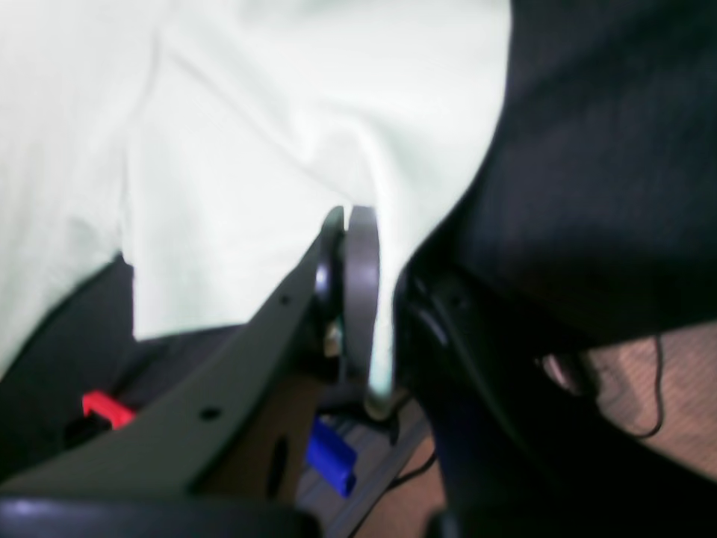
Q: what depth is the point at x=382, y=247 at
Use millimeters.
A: 95 mm
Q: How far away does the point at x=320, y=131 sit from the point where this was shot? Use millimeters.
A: 115 mm
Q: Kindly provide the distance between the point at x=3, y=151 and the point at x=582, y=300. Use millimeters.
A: 310 mm
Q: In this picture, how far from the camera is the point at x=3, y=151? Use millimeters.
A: 244 mm
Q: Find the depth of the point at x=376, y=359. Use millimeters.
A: 95 mm
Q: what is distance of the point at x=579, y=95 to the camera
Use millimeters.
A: 85 mm
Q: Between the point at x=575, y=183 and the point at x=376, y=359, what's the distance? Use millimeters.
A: 60 mm
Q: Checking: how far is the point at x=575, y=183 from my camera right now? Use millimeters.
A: 89 mm
